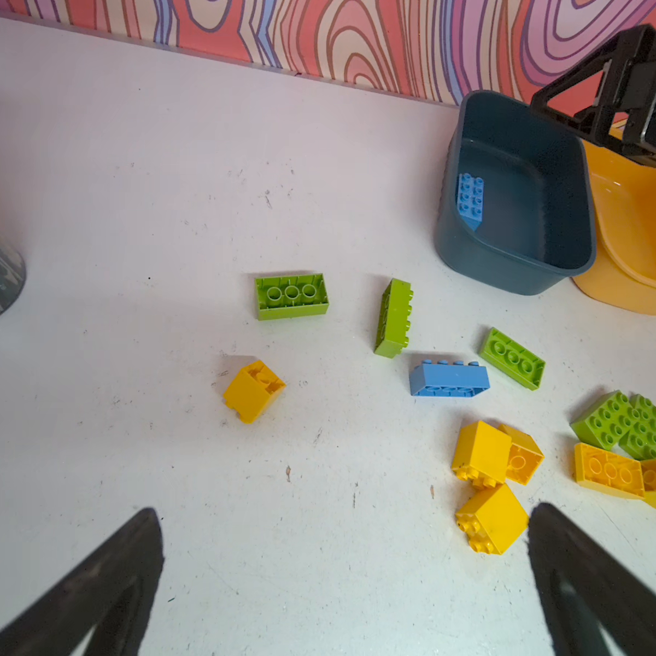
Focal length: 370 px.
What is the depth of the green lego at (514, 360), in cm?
36.5
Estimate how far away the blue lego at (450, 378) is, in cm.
33.3
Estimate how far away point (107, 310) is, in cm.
31.0
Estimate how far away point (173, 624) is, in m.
0.238
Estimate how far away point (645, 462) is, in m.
0.357
